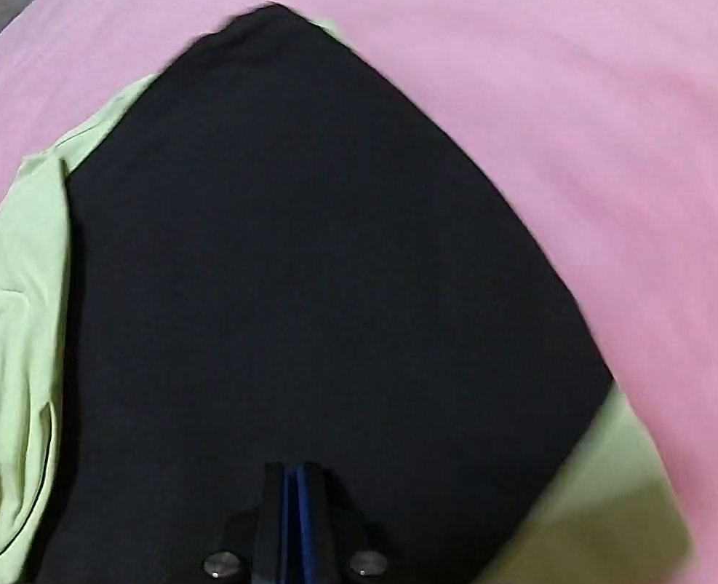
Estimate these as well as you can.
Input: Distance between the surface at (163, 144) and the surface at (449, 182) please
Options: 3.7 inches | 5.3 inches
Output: 5.3 inches
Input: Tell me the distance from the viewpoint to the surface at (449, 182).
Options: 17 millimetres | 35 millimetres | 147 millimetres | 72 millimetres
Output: 147 millimetres
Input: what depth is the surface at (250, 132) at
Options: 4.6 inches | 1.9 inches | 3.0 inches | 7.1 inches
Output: 7.1 inches
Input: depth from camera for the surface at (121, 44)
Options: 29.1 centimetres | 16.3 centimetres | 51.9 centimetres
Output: 29.1 centimetres
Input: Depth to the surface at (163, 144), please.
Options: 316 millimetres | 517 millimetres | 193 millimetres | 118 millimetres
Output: 193 millimetres
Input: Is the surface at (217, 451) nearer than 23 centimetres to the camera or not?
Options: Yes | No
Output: Yes
